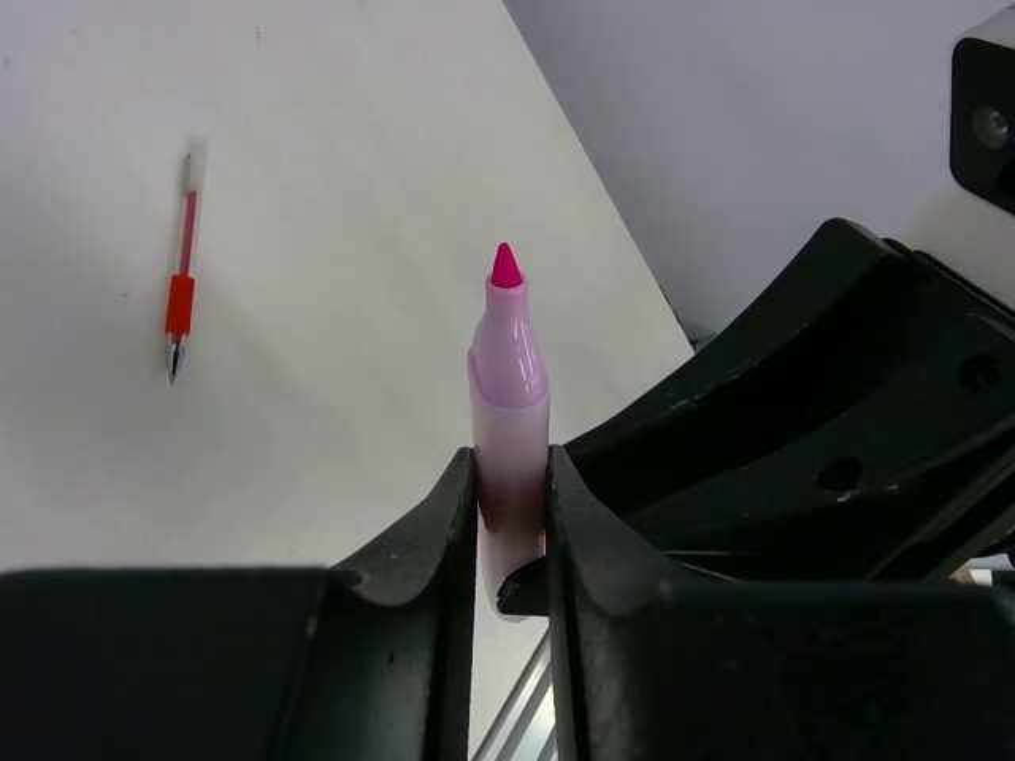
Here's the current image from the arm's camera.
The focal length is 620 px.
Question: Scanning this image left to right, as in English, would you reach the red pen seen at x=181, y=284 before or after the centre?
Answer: Before.

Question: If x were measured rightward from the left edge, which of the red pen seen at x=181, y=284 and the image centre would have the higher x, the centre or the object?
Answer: The centre.

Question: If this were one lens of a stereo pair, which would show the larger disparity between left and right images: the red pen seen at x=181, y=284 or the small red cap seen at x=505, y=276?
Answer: The small red cap.

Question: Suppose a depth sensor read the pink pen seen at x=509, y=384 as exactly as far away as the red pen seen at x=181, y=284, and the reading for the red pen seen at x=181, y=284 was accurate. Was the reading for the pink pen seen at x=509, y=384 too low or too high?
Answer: Too high.

